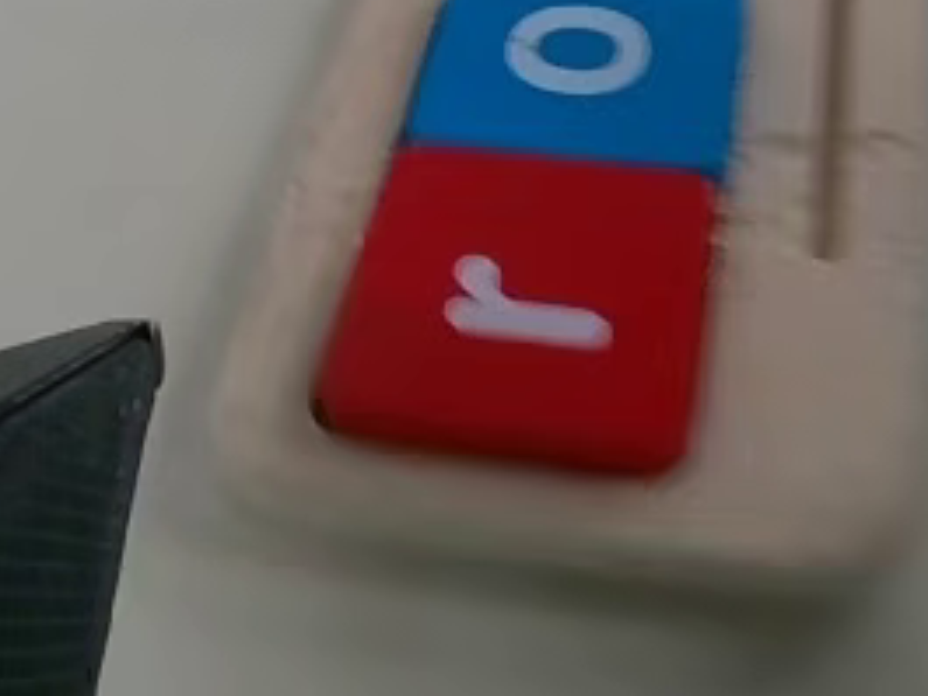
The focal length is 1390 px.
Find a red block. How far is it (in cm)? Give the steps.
Pixel: (520, 320)
Edges: (351, 283), (702, 329)
Span in the image = √((702 − 351)² + (329 − 283)²) = 354 px
Actual span ≈ 3.1 cm
Depth = focal length × actual span / span in the image = 1390 × 3.1 / 354 = 12.2 cm
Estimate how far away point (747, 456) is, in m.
0.117
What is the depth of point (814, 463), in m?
0.117
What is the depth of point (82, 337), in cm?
9.4
